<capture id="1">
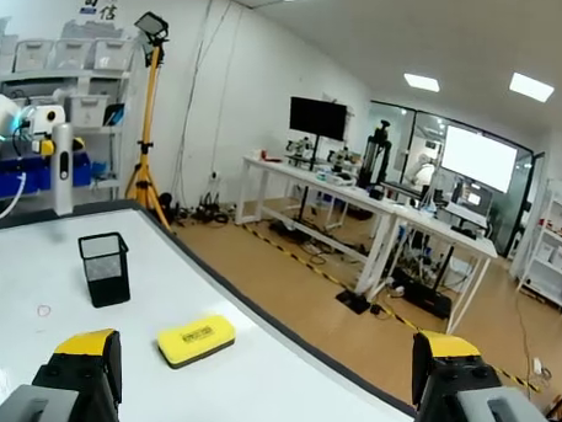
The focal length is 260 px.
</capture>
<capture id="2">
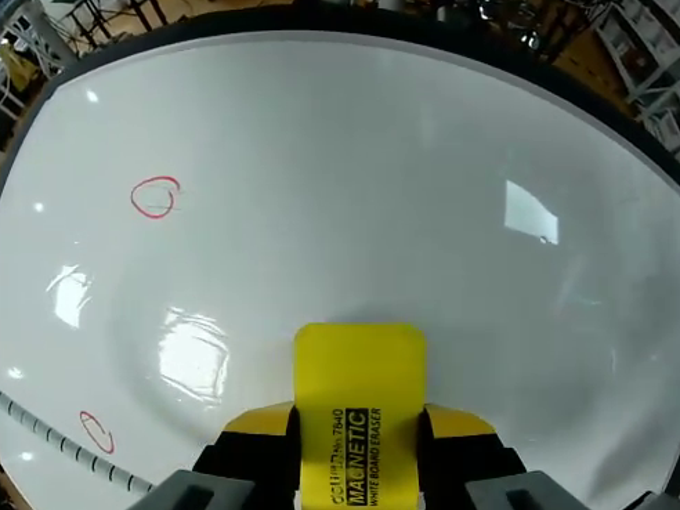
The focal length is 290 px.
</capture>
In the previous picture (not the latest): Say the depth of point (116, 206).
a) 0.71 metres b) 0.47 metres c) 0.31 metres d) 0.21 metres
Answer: a
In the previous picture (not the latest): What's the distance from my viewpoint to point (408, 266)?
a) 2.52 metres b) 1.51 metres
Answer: a
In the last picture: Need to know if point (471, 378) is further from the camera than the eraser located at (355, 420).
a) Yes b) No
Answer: a
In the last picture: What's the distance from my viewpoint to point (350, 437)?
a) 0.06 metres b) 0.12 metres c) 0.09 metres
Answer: c
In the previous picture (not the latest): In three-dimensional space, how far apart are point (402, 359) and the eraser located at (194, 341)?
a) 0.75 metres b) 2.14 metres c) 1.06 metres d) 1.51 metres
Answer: d
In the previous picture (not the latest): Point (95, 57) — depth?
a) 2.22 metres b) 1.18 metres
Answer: b
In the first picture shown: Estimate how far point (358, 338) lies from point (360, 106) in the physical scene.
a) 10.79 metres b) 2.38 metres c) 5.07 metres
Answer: c
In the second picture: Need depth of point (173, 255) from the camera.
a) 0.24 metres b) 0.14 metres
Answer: b
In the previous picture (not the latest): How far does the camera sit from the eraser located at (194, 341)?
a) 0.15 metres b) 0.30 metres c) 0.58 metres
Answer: b
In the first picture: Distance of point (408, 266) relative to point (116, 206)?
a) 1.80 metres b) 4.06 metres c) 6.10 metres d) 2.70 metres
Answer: d
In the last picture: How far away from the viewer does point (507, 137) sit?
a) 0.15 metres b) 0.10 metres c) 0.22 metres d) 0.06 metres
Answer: a
